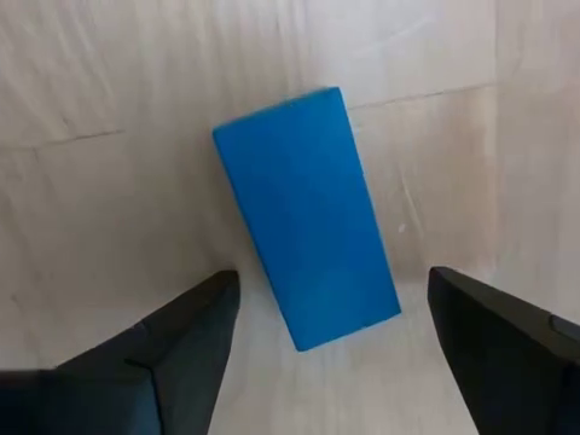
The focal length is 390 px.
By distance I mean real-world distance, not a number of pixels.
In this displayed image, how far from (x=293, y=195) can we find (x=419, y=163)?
34 mm

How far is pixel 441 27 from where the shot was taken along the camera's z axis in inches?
3.44

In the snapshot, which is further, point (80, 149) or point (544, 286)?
point (544, 286)

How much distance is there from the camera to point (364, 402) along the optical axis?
0.383 ft

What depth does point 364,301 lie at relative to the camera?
9.4 cm

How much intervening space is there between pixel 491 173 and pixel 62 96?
10.2cm

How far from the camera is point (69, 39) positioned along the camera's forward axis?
79 millimetres

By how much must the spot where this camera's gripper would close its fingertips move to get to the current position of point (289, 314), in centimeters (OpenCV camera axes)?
(-1.1, 0.4, -1.6)

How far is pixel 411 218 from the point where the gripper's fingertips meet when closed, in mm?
29

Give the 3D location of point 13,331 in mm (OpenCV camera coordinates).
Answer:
(-68, 28, 96)

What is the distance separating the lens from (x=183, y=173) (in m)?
0.09

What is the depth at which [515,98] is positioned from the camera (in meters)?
0.09

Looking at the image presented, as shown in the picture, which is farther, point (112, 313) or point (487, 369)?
point (112, 313)

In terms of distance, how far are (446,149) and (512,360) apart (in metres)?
0.05

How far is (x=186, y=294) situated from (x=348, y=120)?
52 millimetres

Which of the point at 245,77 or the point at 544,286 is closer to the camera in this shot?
the point at 245,77

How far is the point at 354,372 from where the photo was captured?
0.370 ft

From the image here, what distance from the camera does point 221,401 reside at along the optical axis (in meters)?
0.11

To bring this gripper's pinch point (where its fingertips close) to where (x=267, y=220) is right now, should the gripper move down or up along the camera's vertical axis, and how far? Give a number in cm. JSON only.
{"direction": "up", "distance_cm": 1.8}

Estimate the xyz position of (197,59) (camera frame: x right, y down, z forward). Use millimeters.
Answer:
(-20, -33, 83)

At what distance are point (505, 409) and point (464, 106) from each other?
6.5cm

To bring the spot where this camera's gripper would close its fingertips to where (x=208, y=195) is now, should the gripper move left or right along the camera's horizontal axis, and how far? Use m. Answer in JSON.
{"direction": "left", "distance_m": 0.030}

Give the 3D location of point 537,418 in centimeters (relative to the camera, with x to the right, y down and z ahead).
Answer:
(4.0, 3.2, 6.2)

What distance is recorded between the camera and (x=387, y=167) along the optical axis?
0.10m
